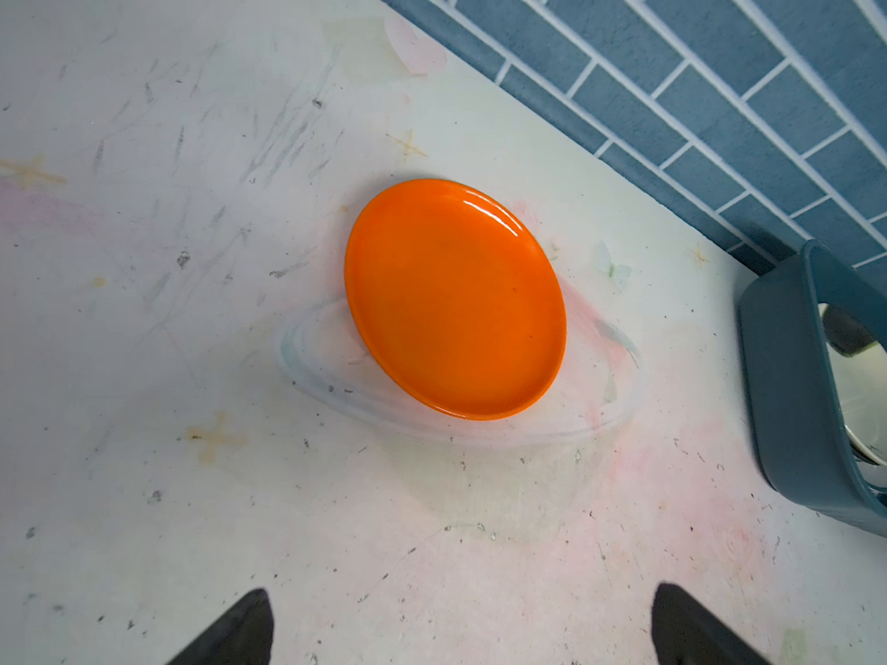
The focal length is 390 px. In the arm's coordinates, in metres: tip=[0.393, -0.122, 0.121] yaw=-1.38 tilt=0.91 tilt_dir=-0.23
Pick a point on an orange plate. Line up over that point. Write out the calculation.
Orange plate: at (450, 280)
Where the gripper would land: (348, 567)
Gap right in the picture ≈ 0.050 m
Gap up in the picture ≈ 0.158 m
Picture right, in the arm's axes = (cos(yaw), sin(yaw)) = (cos(-1.38), sin(-1.38)) = (0.190, -0.982)
Picture up, in the arm's axes = (-sin(yaw), cos(yaw)) = (0.982, 0.190)
Move = gap right × picture right + gap up × picture up = 0.050 × (0.190, -0.982) + 0.158 × (0.982, 0.190) = (0.165, -0.019) m
New position = tip + move = (0.393, -0.122) + (0.165, -0.019) = (0.558, -0.141) m
Distance to move = √(0.165² + (-0.019)²) = 0.166 m
Lined up to begin with (within 0.02 m)? 0.166 ≥ 0.02, so no
